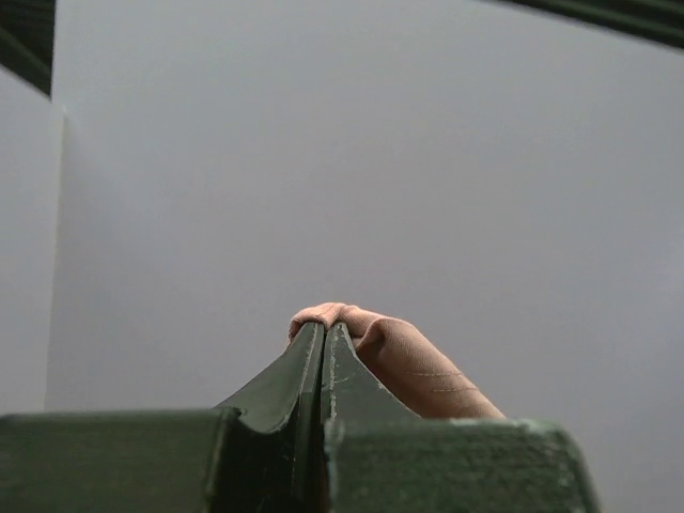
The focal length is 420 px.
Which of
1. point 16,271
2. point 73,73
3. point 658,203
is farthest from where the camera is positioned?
point 658,203

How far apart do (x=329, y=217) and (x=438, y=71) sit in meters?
0.253

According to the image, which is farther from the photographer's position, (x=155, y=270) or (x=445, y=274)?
(x=445, y=274)

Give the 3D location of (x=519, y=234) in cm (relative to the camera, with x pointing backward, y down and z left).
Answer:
(-61.9, -3.8, -25.5)

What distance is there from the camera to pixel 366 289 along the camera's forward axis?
600 mm

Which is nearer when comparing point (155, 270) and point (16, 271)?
point (16, 271)

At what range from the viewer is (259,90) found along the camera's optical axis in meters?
0.546

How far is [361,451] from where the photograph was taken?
33 mm

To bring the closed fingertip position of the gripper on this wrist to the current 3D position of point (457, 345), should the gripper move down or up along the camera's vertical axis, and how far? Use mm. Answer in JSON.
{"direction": "down", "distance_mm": 105}

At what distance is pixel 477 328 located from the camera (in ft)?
2.060

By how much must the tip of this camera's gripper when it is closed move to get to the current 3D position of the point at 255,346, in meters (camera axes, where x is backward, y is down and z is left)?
(-0.442, 0.099, 0.123)

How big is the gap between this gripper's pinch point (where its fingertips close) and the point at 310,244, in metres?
0.438

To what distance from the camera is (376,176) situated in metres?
0.582

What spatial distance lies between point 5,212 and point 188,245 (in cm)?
19.6

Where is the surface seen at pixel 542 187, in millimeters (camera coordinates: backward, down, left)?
(-614, -107, -287)

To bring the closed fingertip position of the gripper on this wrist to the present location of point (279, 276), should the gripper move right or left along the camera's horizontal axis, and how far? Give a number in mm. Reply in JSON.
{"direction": "left", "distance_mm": 89}

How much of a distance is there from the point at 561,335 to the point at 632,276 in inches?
5.79

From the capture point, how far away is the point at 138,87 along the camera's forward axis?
0.526m

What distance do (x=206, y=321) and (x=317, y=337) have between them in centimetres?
49.6

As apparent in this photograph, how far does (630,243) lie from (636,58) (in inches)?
10.81

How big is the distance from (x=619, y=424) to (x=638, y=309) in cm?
19.5

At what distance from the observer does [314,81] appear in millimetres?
554

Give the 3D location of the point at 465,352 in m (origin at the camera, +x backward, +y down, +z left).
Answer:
(-0.630, 0.140, -0.176)

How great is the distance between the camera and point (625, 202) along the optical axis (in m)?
0.635

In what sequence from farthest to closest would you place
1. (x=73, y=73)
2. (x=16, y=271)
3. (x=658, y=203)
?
(x=658, y=203) → (x=73, y=73) → (x=16, y=271)

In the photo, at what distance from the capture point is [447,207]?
0.600 m

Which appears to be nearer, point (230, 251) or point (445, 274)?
point (230, 251)
